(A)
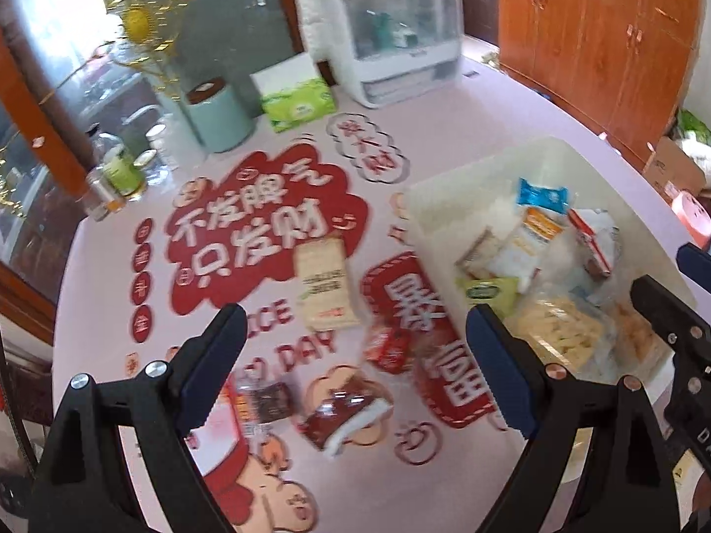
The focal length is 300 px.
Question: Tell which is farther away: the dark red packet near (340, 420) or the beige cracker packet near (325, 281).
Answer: beige cracker packet

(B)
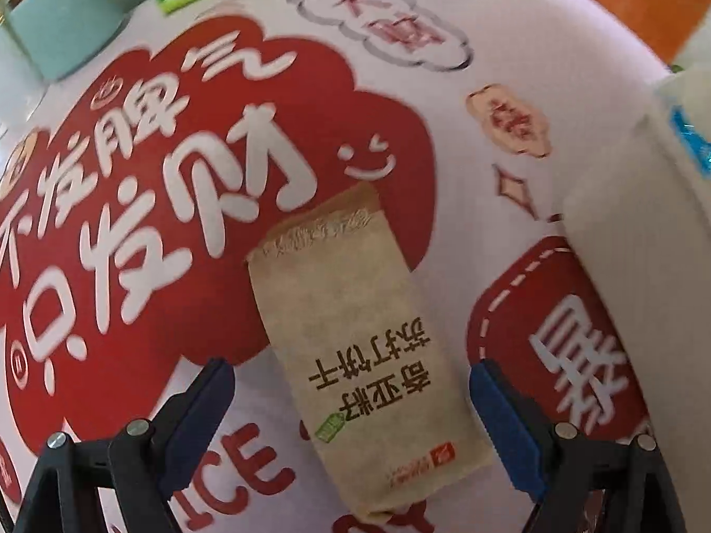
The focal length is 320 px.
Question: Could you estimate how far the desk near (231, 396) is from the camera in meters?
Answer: 0.108

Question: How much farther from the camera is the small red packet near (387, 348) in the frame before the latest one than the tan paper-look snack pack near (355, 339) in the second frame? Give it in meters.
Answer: 0.155

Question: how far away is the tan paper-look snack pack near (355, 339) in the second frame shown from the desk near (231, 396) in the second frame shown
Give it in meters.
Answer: 0.050

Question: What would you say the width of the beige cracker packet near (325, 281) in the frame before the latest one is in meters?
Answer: 0.058

